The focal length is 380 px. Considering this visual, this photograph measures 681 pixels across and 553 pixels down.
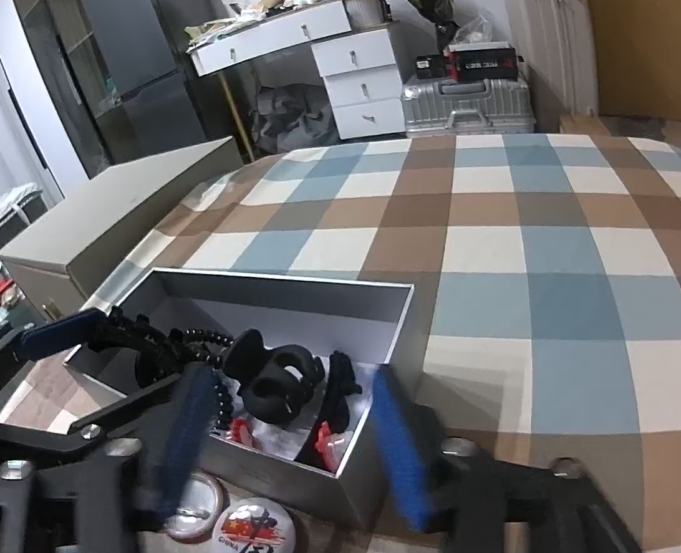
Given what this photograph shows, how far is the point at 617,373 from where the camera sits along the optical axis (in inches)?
6.77

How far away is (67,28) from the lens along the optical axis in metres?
1.601

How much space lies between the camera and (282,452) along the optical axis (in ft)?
0.603

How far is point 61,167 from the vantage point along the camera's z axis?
7.825 ft

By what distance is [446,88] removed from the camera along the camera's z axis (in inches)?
46.56

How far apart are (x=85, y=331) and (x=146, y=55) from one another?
200.9cm

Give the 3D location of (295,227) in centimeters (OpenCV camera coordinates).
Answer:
(-4.5, -5.0, 38.7)

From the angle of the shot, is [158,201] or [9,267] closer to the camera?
[158,201]

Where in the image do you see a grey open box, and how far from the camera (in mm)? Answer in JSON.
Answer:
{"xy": [282, 469], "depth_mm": 122}

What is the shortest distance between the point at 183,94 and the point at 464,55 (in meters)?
1.364

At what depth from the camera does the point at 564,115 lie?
119.9 centimetres

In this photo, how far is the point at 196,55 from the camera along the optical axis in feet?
5.181

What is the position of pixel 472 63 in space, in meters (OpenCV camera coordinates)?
(0.469, -0.714, 1.111)

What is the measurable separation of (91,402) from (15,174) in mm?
3259

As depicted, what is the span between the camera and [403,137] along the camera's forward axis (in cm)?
159.9

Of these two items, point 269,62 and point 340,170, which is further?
point 269,62

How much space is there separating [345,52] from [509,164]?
1.300 m

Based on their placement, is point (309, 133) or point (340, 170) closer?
point (340, 170)
